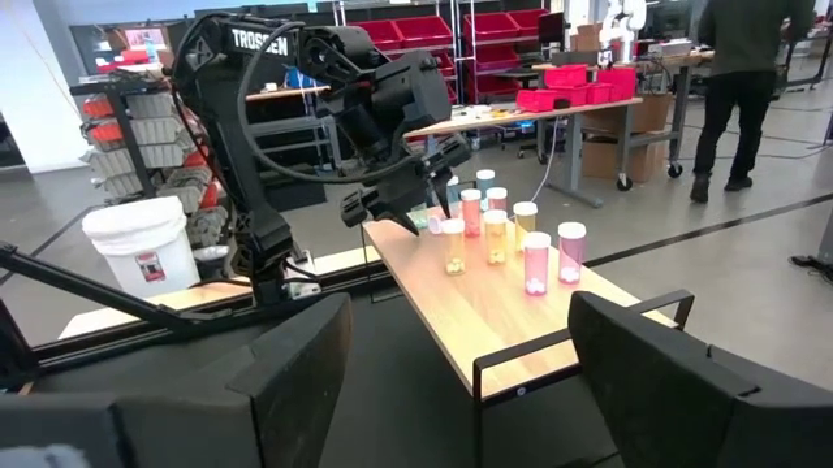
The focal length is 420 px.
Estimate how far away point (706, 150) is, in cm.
285.7
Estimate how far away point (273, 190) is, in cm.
366.1
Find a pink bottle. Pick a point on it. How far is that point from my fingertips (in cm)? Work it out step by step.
Where the fingertips would meet: pixel (459, 307), depth ≈ 10.9 cm
Pink bottle: pixel (570, 229), depth ≈ 42.7 cm
Forward = object depth − fingertip depth = 42.7 − 10.9 = 31.8 cm
Right of the fingertips ≈ 14.5 cm
Down from the fingertips ≈ -2.5 cm
Straight-line distance = √(forward² + right² + down²) = √(31.8² + 14.5² + (-2.5)²) = 35.0 cm
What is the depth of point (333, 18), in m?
4.08
